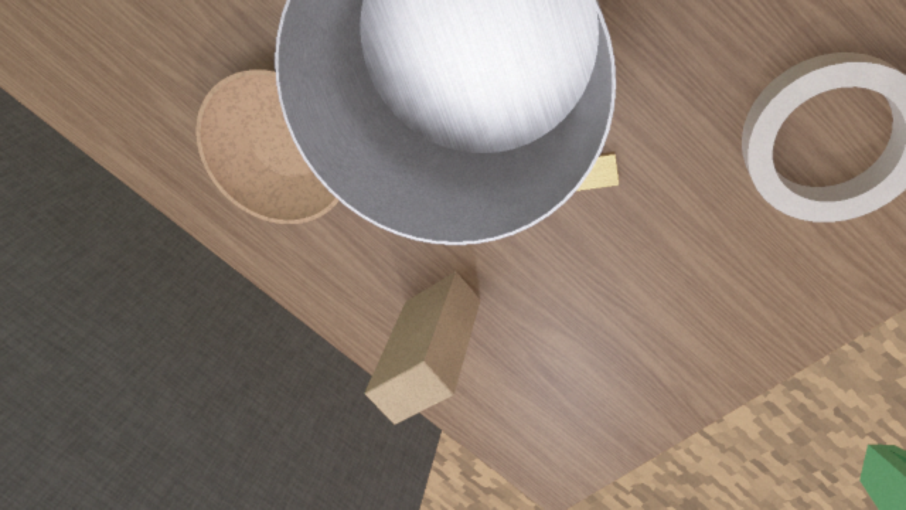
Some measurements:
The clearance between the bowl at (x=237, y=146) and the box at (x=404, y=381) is 0.104 meters.
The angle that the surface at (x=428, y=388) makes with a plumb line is 90°.
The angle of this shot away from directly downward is 32°.
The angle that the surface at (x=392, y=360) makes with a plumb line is 0°.
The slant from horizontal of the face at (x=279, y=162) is 0°.
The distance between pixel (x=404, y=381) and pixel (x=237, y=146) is 0.221 meters.
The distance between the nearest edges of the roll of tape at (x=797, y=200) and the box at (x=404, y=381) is 0.223 meters.
